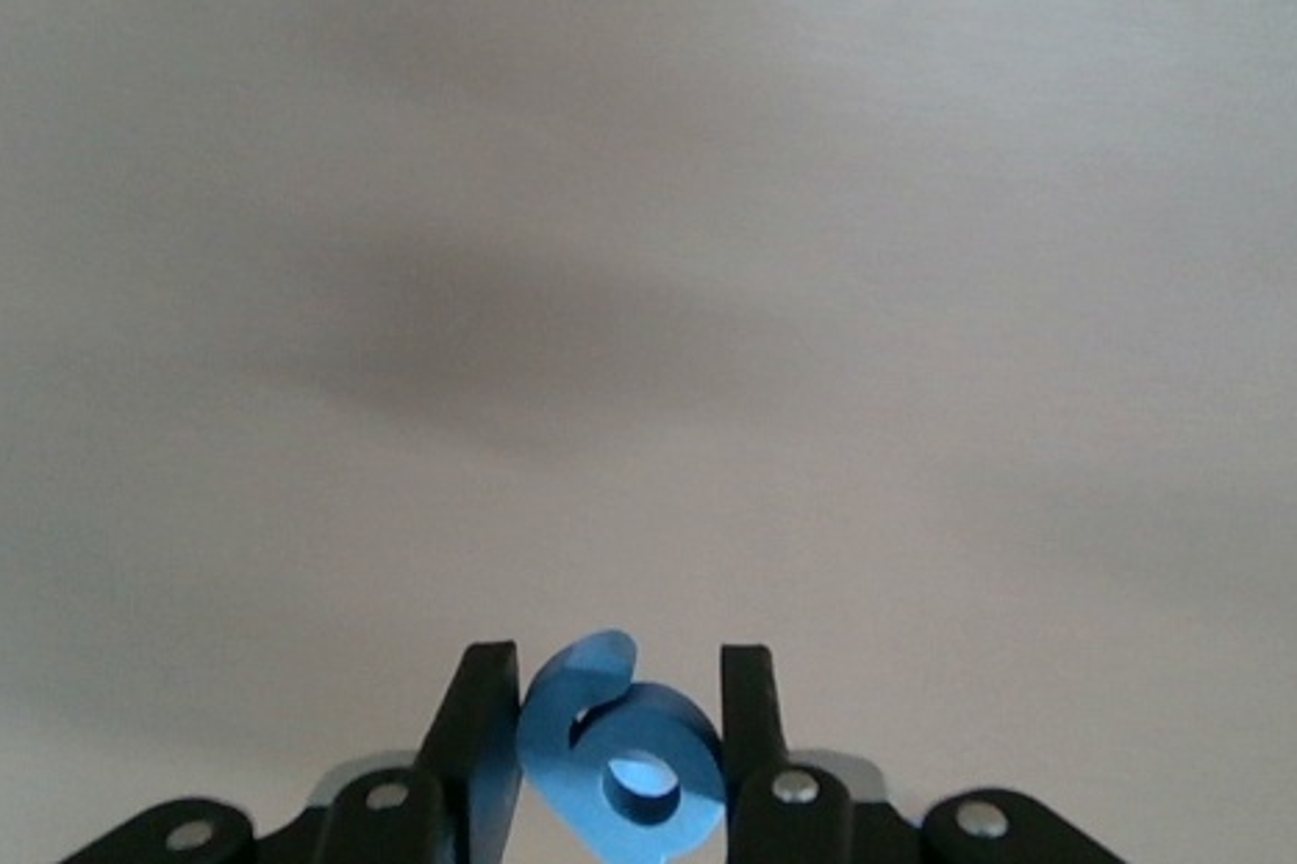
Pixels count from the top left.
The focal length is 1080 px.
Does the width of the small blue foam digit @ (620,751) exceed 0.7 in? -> yes
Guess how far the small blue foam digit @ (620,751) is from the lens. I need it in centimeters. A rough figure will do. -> about 15 cm
